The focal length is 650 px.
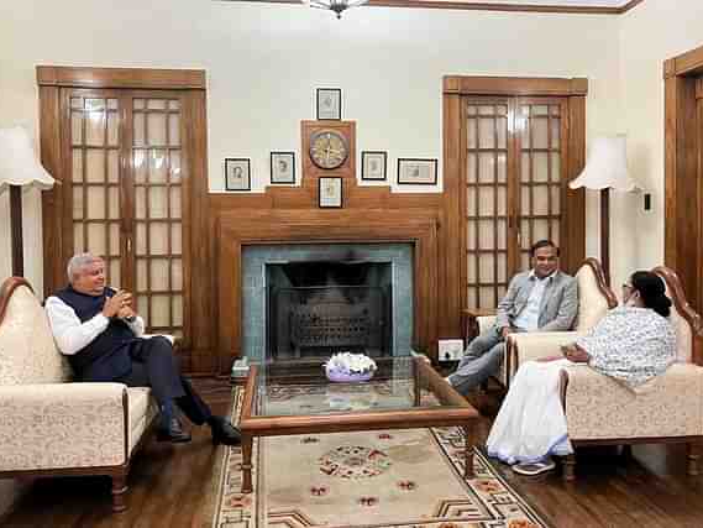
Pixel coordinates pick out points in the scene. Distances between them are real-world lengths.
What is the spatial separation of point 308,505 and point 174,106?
3.54 m

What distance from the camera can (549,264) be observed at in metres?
4.20

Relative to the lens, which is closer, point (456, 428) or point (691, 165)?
point (456, 428)

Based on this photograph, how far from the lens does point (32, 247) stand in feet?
16.6

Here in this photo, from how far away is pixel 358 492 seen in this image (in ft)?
9.41

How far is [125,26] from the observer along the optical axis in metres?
5.06

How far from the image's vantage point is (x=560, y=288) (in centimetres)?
412

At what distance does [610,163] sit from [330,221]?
7.21 ft

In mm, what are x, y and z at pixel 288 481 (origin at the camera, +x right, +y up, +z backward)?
(-292, -1006, -3007)

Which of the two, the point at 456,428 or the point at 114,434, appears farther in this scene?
the point at 456,428

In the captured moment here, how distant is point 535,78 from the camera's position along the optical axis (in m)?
5.45

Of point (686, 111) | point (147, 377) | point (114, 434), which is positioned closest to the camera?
point (114, 434)

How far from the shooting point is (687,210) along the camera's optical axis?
479 cm

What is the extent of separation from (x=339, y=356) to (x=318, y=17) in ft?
9.67

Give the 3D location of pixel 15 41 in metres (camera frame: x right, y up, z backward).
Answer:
(-2.57, 1.70, -4.96)

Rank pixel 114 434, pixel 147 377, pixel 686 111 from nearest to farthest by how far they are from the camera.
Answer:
1. pixel 114 434
2. pixel 147 377
3. pixel 686 111

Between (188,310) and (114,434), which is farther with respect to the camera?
(188,310)

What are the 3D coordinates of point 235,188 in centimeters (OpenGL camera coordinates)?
(-93, 60, -520)

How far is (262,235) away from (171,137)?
1078 mm

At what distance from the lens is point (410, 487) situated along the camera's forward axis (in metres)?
2.92

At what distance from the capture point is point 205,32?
5.15 m

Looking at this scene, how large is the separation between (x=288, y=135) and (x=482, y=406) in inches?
102

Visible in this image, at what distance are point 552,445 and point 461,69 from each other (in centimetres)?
339
